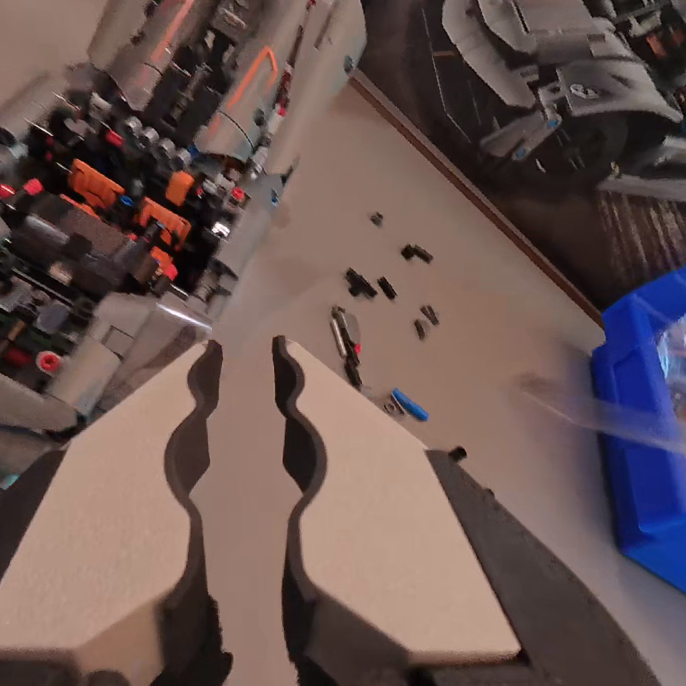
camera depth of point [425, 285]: 40.3 centimeters
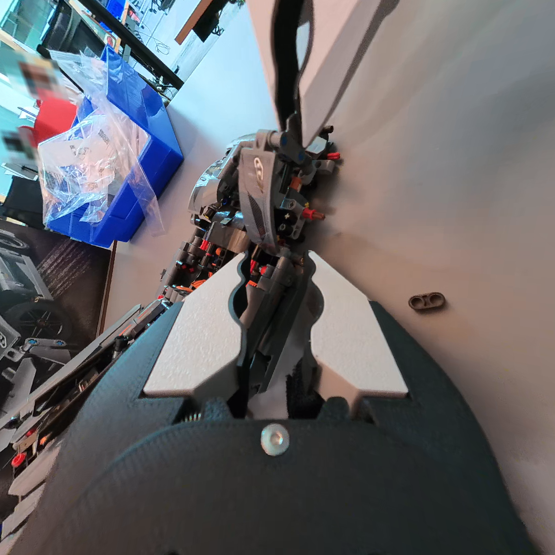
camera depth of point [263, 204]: 12.7 centimeters
